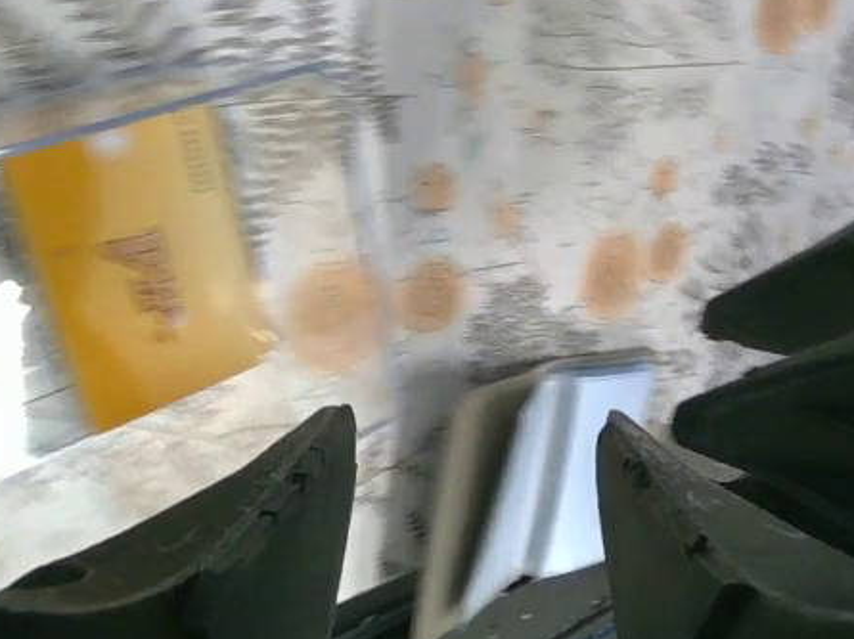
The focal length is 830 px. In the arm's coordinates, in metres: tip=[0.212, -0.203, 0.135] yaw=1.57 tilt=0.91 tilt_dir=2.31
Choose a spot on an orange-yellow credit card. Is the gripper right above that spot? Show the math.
Orange-yellow credit card: pixel (121, 194)
Where the gripper would land: (182, 291)
Gap right in the picture: about -0.012 m
Gap up in the picture: about 0.029 m
Picture right, in the arm's axes = (cos(yaw), sin(yaw)) = (cos(1.57), sin(1.57)) = (0.001, 1.000)
Picture up, in the arm's axes = (-sin(yaw), cos(yaw)) = (-1.000, 0.001)
Move = gap right * picture right + gap up * picture up = -0.012 * (0.001, 1.000) + 0.029 * (-1.000, 0.001) = (-0.029, -0.012) m
Target = tip + move = (0.212, -0.203) + (-0.029, -0.012) = (0.183, -0.215) m
Distance to move = sqrt((-0.029)^2 + (-0.012)^2) = 0.031 m
Lined up (within 0.02 m)? 0.031 >= 0.02, so no
